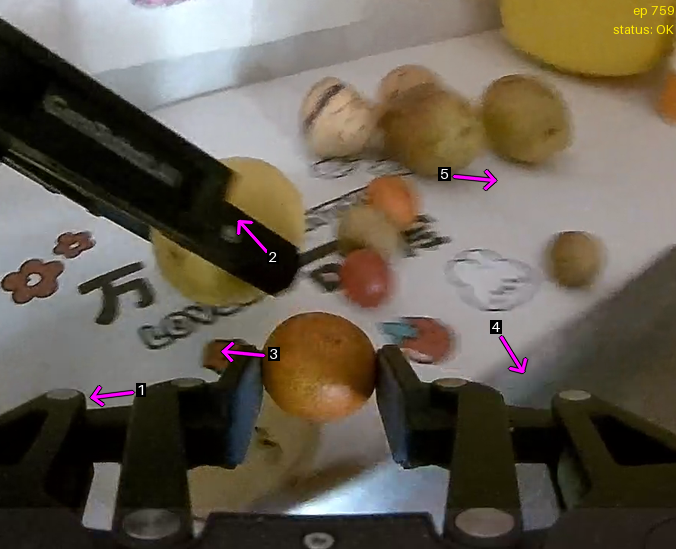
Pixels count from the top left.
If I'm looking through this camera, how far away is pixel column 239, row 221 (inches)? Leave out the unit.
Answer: 5.7
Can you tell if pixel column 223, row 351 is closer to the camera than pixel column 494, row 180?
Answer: Yep.
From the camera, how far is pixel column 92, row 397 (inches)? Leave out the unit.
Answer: 7.8
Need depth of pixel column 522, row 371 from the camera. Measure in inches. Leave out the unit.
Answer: 8.2
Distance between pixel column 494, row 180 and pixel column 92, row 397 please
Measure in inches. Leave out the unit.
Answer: 9.7
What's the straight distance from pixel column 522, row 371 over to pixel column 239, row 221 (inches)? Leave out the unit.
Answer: 5.0
